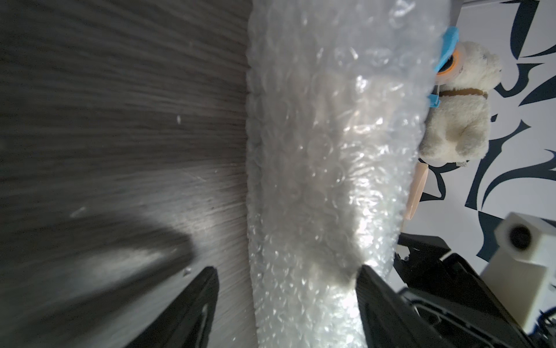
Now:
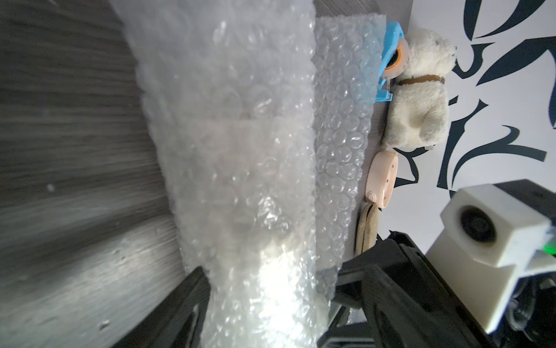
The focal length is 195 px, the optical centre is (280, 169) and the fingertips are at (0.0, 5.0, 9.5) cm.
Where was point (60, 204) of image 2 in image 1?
[181, 138]
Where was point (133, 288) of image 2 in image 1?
[213, 241]
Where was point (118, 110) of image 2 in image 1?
[237, 58]
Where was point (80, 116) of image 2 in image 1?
[212, 56]
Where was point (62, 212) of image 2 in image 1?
[181, 146]
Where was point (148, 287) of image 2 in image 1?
[223, 245]
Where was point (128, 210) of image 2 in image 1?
[225, 161]
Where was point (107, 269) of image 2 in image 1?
[199, 215]
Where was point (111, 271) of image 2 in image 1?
[202, 218]
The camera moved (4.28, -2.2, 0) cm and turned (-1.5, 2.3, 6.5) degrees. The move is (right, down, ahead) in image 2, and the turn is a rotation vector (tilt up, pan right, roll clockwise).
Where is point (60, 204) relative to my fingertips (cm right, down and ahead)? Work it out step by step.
Match in image 1: (181, 138)
Lens distortion: small
With the camera's turn undone = (181, 138) rotated by (1.5, -2.3, -6.5) degrees = (167, 144)
Shift in x = 167 - 60 = 107 px
Pixels from centre = 167 - 280 = -113 px
Depth = (focal length · move right - pixels from centre · move ahead) / shift = (195 · 4.28 - (-113) · 0) / 107 = (834.6 - 0) / 107 = 834.6 / 107 = 7.8 cm
Right of the camera = (x - centre x) · depth / focal length = (60 - 280) · 7.8 / 195 = -8.8 cm
Down from the camera = (y - centre y) · depth / focal length = (204 - 169) · 7.8 / 195 = 1.4 cm
Offset = (right, down, depth) - fingertips = (-8.8, 1.4, 7.8) - (0.0, 5.0, 9.5) = (-8.8, -3.6, -1.7) cm
Between the fingers? no
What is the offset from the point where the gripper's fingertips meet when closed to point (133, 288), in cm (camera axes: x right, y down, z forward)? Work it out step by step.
Match in image 1: (213, 241)
Lens distortion: small
With the camera's turn undone = (213, 241) rotated by (1.5, -2.3, -6.5) degrees = (213, 244)
Shift in x = 213 - 133 = 80 px
Pixels from centre = 213 - 280 = -67 px
Depth = (focal length · move right - pixels from centre · move ahead) / shift = (195 · 4.28 - (-67) · 0) / 80 = (834.6 - 0) / 80 = 834.6 / 80 = 10.4 cm
Right of the camera ≈ -7.9 cm
Down from the camera ≈ 5.9 cm
Offset = (right, down, depth) - fingertips = (-7.9, 5.9, 10.4) - (0.0, 5.0, 9.5) = (-7.9, 0.9, 0.9) cm
Between the fingers? no
